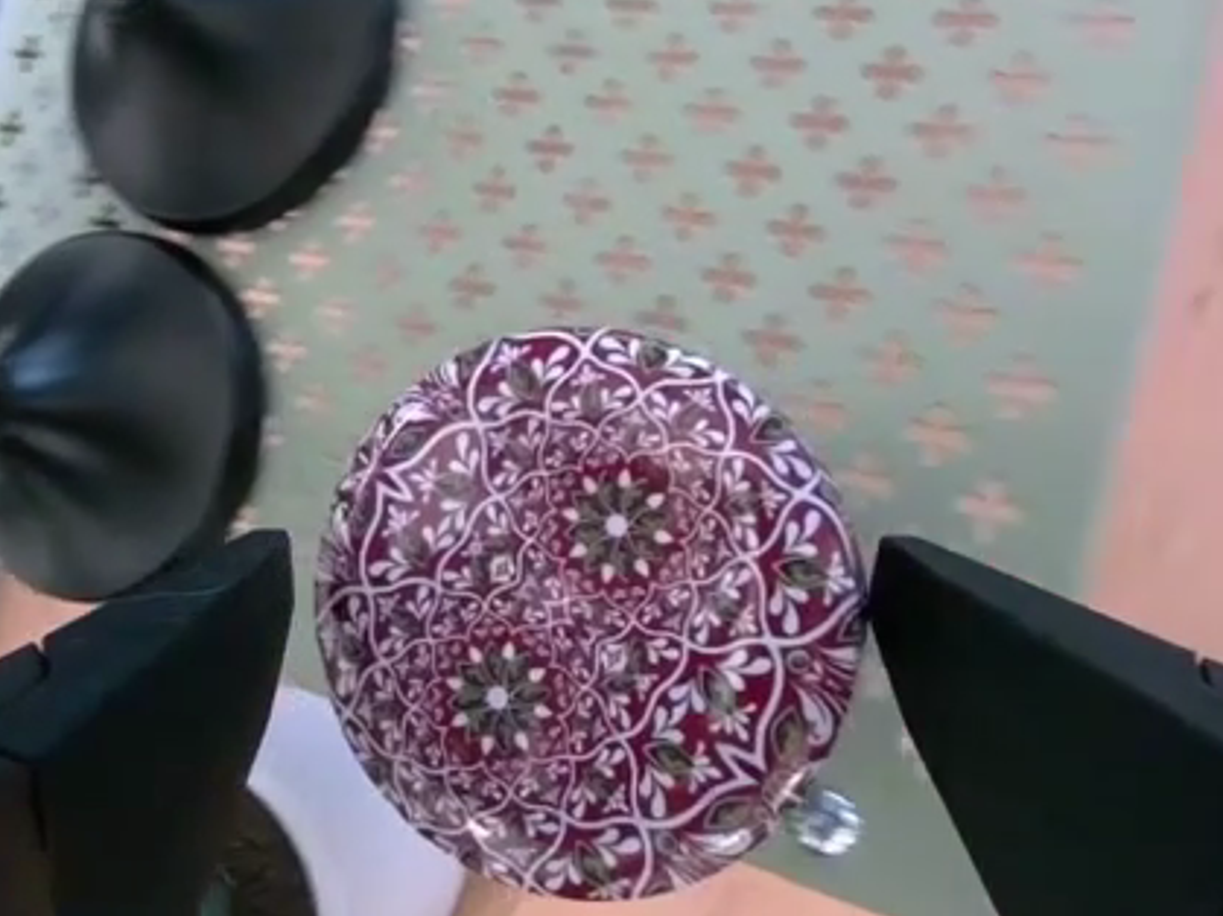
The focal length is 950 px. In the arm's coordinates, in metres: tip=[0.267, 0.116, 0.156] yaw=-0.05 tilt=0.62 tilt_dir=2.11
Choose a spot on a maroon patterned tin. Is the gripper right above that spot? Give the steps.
Maroon patterned tin: pixel (585, 605)
Going straight down, the gripper lands at: (577, 573)
Offset right in the image ≈ 0.000 m
Offset up in the image ≈ -0.004 m
Image right, in the arm's axes = (cos(yaw), sin(yaw)) = (cos(-0.05), sin(-0.05)) = (0.999, -0.050)
Image up, in the arm's axes = (-sin(yaw), cos(yaw)) = (0.050, 0.999)
Move = offset right × image right + offset up × image up = 0.000 × (0.999, -0.050) + (-0.004) × (0.050, 0.999) = (0.000, -0.004) m
Goal = tip + move = (0.267, 0.116) + (0.000, -0.004) = (0.267, 0.112) m
Distance to move = √(0.000² + (-0.004)²) = 0.004 m
Lined up (within 0.02 m)? 0.004 < 0.02, so yes
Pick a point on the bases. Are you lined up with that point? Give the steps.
Bases: pixel (103, 415)
Going straight down, the gripper lands at: (577, 573)
Offset right in the image ≈ -0.082 m
Offset up in the image ≈ 0.025 m
Image right, in the arm's axes = (cos(yaw), sin(yaw)) = (cos(-0.05), sin(-0.05)) = (0.999, -0.050)
Image up, in the arm's axes = (-sin(yaw), cos(yaw)) = (0.050, 0.999)
Move = offset right × image right + offset up × image up = -0.082 × (0.999, -0.050) + 0.025 × (0.050, 0.999) = (-0.081, 0.029) m
Goal = tip + move = (0.267, 0.116) + (-0.081, 0.029) = (0.186, 0.145) m
Distance to move = √((-0.081)² + 0.029²) = 0.086 m
Lined up (within 0.02 m)? 0.086 ≥ 0.02, so no
